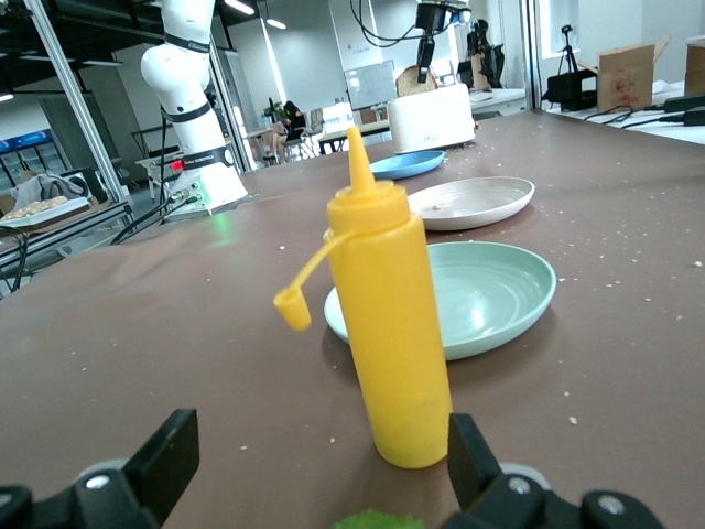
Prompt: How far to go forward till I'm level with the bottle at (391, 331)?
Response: 40 millimetres

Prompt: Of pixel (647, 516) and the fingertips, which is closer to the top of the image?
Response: the fingertips

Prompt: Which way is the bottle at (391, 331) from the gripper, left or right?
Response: right

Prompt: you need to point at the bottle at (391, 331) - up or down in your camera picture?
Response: up

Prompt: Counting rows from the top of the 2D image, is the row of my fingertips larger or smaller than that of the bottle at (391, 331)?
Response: larger

